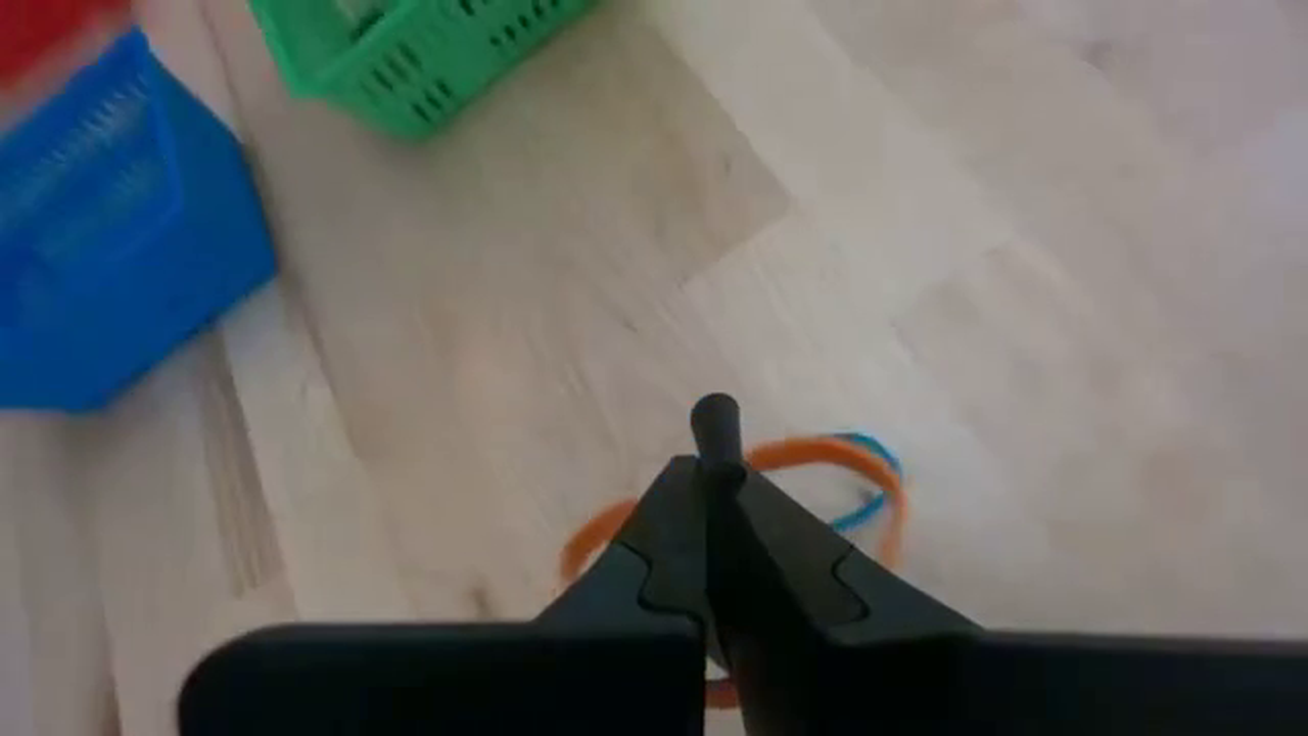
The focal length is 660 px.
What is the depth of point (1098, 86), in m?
0.199
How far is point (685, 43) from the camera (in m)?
0.255
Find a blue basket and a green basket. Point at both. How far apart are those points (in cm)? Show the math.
Blue basket: at (88, 315), depth ≈ 25.8 cm
Green basket: at (397, 58), depth ≈ 23.9 cm
Gap in the image plane ≈ 15.9 cm
Depth gap = 25.8 − 23.9 = 1.9 cm
Distance = √(gap in the image plane² + depth gap²) = √(15.9² + 1.9²) = 16.0 cm
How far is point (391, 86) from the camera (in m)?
0.247
